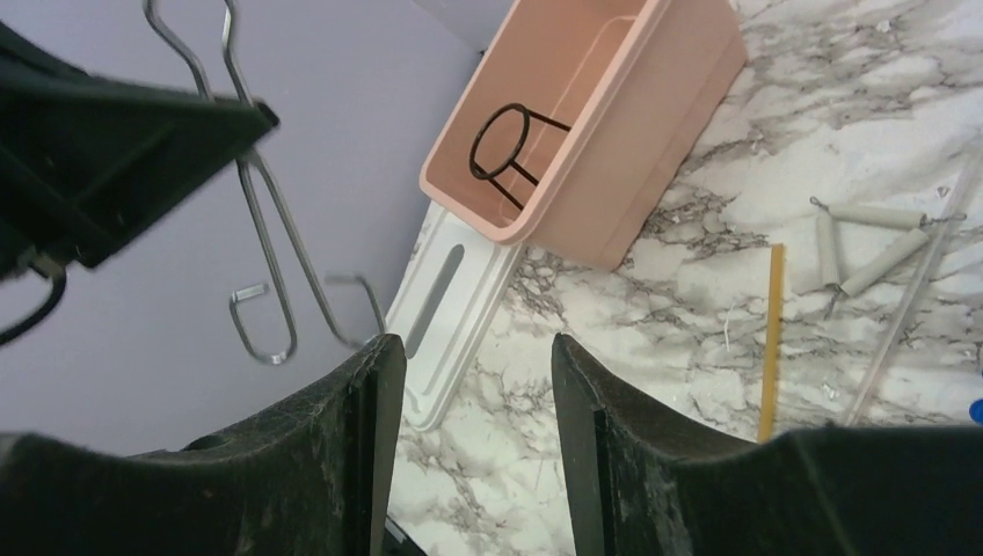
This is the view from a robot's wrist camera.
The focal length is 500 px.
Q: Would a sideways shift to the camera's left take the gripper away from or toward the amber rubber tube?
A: away from
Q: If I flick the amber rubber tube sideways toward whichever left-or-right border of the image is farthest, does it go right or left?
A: left
